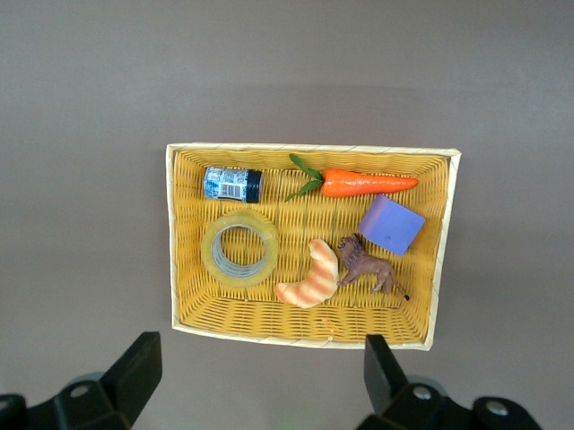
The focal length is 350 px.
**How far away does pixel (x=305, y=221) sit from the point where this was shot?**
Its depth is about 53.8 cm.

